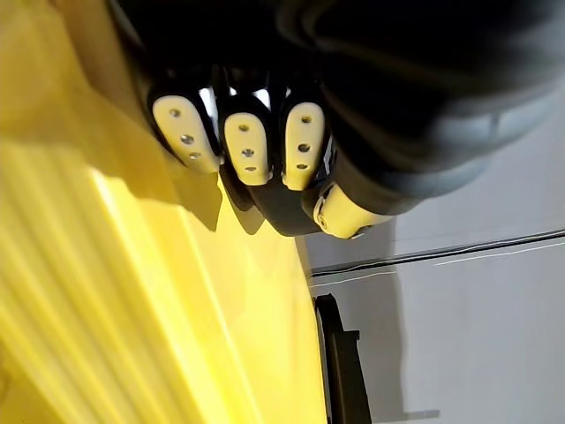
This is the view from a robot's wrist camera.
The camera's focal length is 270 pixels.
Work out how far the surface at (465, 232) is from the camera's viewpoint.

Looks like 0.86 m.

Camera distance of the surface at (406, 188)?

I'd estimate 0.07 m.

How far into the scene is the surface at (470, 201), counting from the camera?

0.83 m.

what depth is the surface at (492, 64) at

Somewhere near 0.05 m.

